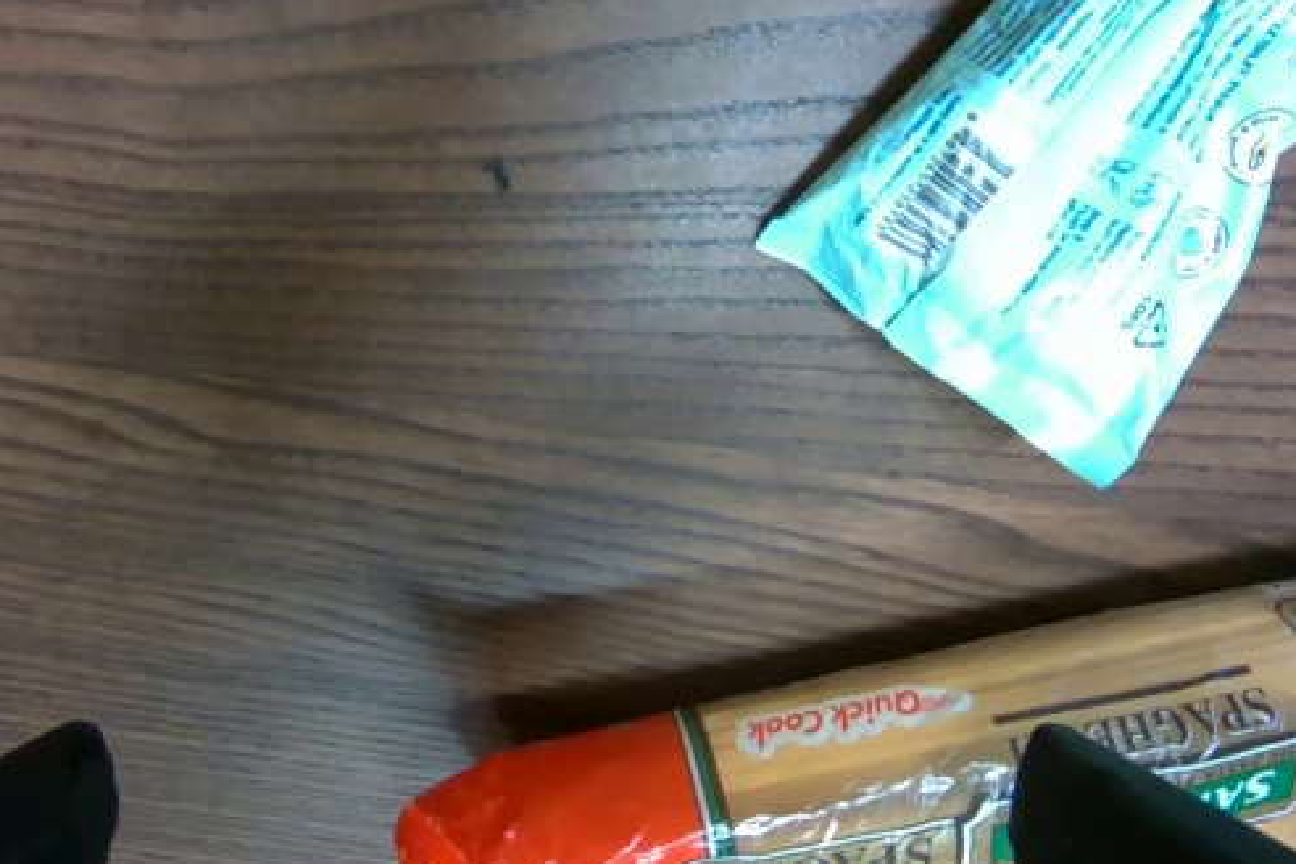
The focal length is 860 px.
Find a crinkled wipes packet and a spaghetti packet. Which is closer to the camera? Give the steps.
Crinkled wipes packet: pixel (1028, 227), depth ≈ 15.8 cm
Spaghetti packet: pixel (783, 815), depth ≈ 18.1 cm
Depths: 15.8 < 18.1
Closer to the camera: crinkled wipes packet
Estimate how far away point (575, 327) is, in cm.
19.2
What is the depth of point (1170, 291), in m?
0.160
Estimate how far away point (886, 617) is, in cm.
21.4
